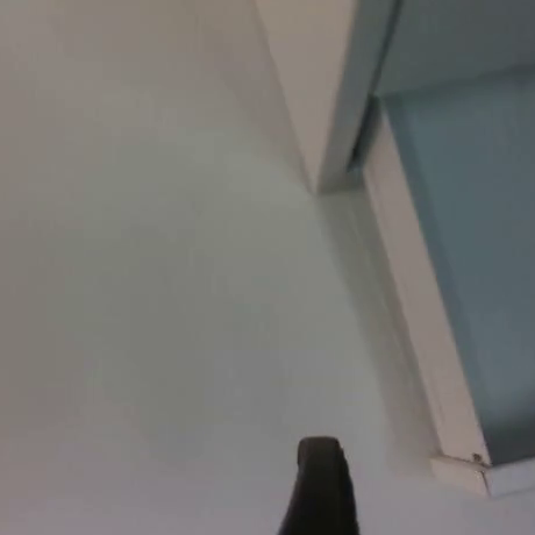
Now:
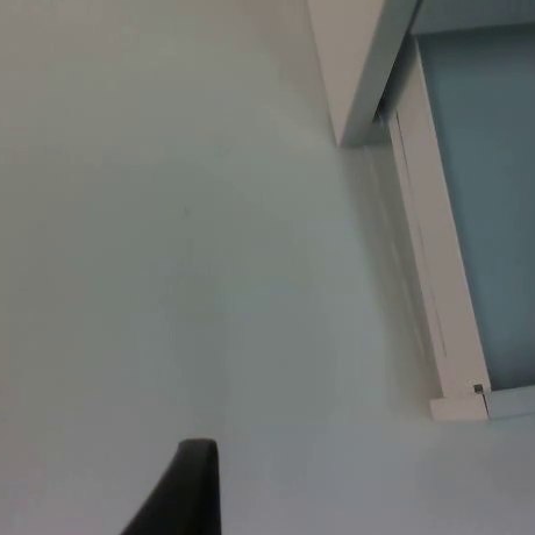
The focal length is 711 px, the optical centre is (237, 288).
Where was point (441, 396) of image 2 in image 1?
[441, 454]
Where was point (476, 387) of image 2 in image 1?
[475, 456]
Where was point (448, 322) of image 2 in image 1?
[441, 382]
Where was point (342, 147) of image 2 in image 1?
[318, 194]
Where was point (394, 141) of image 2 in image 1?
[371, 189]
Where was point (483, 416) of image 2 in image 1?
[483, 492]
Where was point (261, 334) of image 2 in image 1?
[251, 402]
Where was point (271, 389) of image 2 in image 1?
[267, 460]
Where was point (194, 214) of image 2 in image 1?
[173, 281]
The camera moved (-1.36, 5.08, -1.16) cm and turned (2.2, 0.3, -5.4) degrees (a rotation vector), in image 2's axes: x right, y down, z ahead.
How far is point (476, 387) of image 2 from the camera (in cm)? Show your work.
Match in image 1: (475, 456)
Lens distortion: small
Corrected for the turn = (475, 456) rotated by (-2.2, -0.3, 5.4) degrees = (455, 507)
Shift in y = 507 − 387 = 120 px
Pixels from centre = 507 − 288 = 219 px
Depth = (focal length × move down − pixels from centre × move ahead) / shift = (711 × 5.08 − 219 × (-1.16)) / 120 = (3611.88 − (-254.04)) / 120 = 3865.92 / 120 = 32.2 cm
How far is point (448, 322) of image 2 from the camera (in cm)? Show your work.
Match in image 1: (441, 382)
Lens distortion: small
Corrected for the turn = (441, 382) rotated by (-2.2, -0.3, 5.4) degrees = (427, 428)
Shift in y = 428 − 322 = 106 px
Pixels from centre = 428 − 288 = 140 px
Depth = (focal length × move down − pixels from centre × move ahead) / shift = (711 × 5.08 − 140 × (-1.16)) / 106 = (3611.88 − (-162.4)) / 106 = 3774.28 / 106 = 35.6 cm
